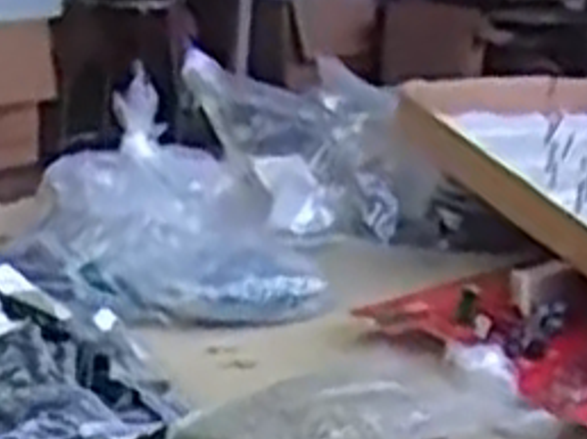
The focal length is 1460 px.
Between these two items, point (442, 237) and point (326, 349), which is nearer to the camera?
point (326, 349)

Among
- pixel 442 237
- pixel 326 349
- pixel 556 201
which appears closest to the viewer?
pixel 326 349

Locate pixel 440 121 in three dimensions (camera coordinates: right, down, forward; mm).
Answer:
(103, -69, 1028)

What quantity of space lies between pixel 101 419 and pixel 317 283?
25.9 cm

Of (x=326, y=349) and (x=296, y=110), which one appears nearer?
(x=326, y=349)

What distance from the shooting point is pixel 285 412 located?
73.7 cm

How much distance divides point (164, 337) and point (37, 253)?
91 millimetres

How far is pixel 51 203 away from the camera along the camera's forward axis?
95.2 centimetres

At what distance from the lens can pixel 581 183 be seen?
1013mm

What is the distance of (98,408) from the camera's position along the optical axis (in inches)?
29.37

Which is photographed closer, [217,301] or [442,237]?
[217,301]

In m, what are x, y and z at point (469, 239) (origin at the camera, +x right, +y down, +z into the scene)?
(0.135, 0.015, 1.108)

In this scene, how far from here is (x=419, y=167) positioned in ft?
3.624

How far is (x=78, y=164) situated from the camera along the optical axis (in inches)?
38.35

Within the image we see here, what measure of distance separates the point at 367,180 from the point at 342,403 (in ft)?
1.050

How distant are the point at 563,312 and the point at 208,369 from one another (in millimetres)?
234

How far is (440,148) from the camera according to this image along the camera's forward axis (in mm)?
1052

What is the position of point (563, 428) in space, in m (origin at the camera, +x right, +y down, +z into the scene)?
(0.153, 0.119, 0.817)

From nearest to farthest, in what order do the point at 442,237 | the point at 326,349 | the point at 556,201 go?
the point at 326,349 → the point at 556,201 → the point at 442,237

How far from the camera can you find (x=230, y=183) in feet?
3.466

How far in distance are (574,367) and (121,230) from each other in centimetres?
30.0

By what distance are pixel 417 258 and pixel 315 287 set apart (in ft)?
0.470

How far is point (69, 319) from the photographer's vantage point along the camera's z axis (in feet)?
2.605
